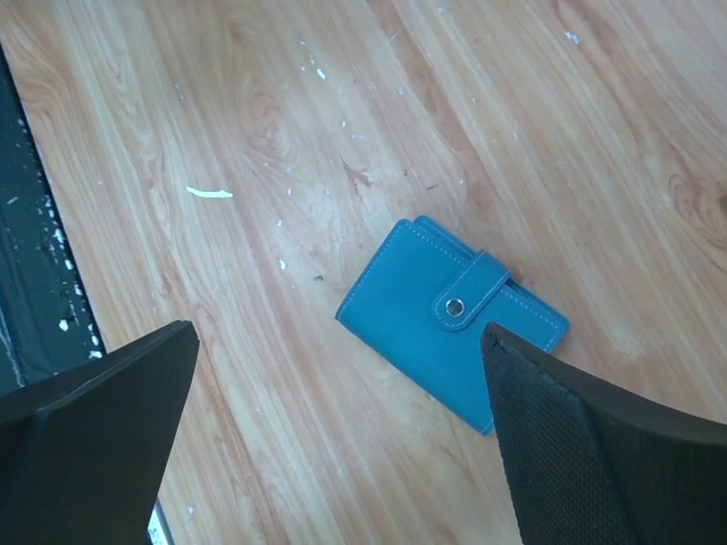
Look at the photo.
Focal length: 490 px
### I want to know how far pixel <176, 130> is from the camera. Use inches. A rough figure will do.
13 inches

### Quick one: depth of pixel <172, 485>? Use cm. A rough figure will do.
31 centimetres

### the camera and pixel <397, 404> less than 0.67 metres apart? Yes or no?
yes

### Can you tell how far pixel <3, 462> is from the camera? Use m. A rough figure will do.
0.07 metres

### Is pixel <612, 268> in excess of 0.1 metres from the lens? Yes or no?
yes

